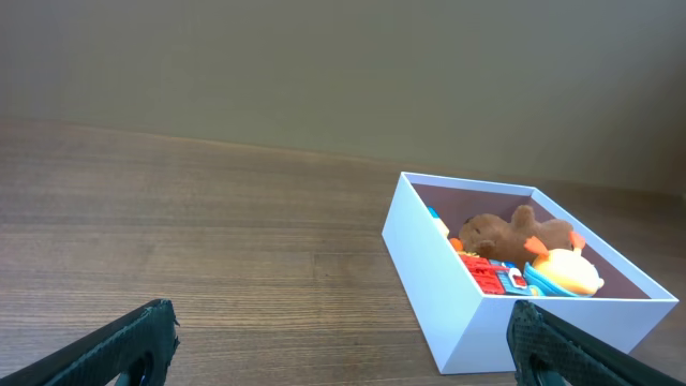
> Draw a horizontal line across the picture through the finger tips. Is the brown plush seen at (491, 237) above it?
Yes.
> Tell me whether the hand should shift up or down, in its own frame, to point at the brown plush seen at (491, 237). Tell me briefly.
Move down.
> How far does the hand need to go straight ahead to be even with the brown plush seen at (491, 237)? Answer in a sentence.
The approach-axis offset between the TCP and the brown plush seen at (491, 237) is 9.6 inches.
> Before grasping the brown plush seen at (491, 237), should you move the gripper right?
yes
